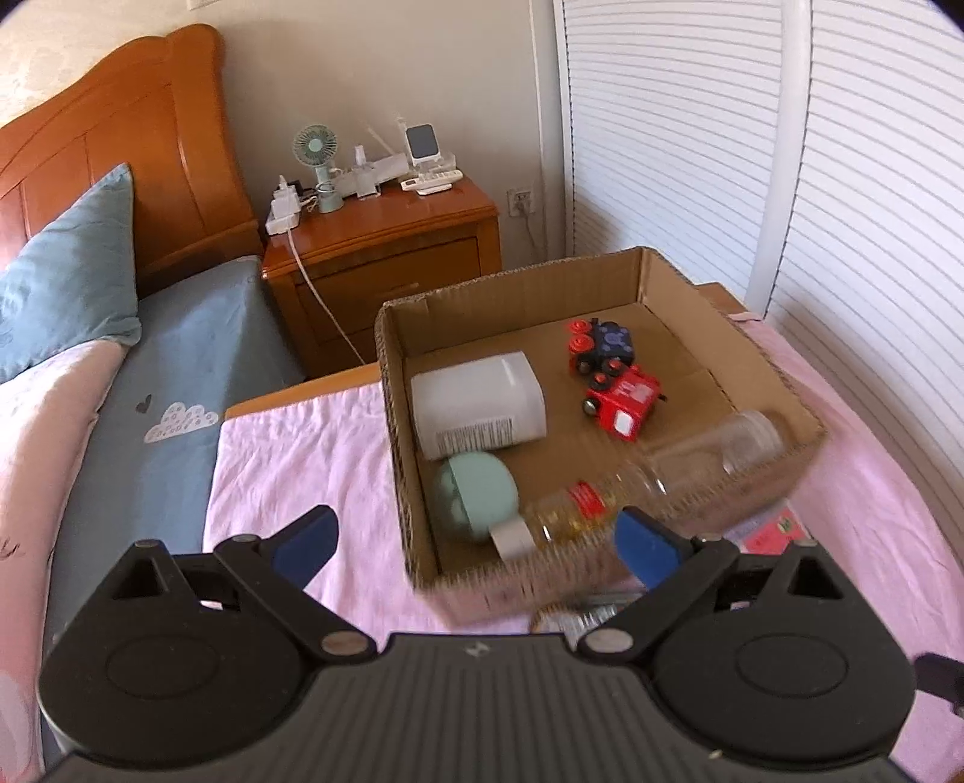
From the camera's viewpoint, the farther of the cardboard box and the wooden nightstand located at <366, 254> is the wooden nightstand.
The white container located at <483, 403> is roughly 8.2 centimetres across.
